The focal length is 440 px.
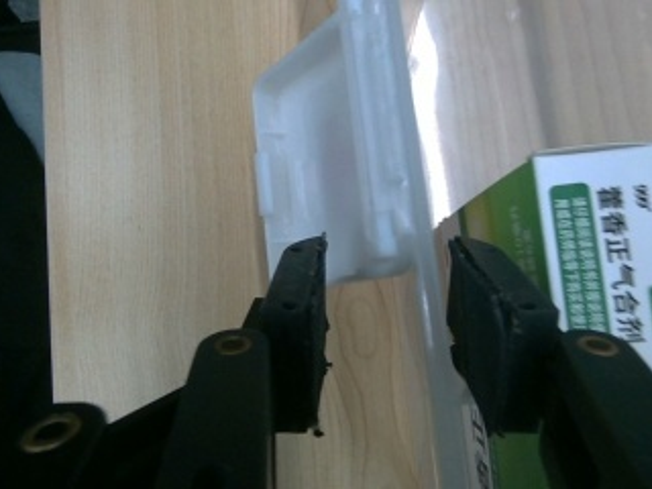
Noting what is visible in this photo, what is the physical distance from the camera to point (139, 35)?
0.671 ft

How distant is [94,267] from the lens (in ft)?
0.634

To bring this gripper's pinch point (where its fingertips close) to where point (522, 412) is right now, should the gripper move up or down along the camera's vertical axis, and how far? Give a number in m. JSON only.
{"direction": "down", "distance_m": 0.022}

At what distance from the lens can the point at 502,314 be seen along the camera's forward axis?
7.2 centimetres

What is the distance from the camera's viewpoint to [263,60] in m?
0.201

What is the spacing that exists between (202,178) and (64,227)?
63 mm

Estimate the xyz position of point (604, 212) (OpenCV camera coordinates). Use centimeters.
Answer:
(6.1, -0.7, 9.3)

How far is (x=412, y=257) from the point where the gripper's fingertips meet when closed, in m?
0.029

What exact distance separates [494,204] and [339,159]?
4.5 centimetres

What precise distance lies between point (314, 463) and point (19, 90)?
27.8 cm

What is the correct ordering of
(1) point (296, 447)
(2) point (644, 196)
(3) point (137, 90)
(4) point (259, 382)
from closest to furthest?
(4) point (259, 382) < (2) point (644, 196) < (1) point (296, 447) < (3) point (137, 90)

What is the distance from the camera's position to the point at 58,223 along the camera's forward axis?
0.644 ft

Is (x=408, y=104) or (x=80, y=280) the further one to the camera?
(x=80, y=280)

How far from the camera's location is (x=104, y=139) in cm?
20.0

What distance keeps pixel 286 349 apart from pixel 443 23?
0.598ft

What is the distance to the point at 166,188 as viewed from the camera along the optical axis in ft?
0.642

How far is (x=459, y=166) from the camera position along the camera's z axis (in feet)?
0.625

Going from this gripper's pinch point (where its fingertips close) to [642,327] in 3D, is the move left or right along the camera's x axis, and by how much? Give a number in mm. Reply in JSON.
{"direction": "right", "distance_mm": 52}

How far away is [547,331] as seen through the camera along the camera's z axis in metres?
0.068

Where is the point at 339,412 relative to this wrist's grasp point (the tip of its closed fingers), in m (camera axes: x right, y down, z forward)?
(-0.010, 0.062, 0.069)

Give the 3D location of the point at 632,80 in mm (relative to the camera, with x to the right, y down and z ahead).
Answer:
(139, -74, 191)

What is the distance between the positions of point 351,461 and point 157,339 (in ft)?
0.309

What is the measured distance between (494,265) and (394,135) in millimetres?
34

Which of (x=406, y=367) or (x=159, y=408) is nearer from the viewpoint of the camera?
(x=159, y=408)

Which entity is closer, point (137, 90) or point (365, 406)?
point (365, 406)

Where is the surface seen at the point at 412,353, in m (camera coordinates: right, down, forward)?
(0.036, 0.045, 0.182)

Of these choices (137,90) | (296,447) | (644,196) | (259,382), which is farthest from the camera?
(137,90)
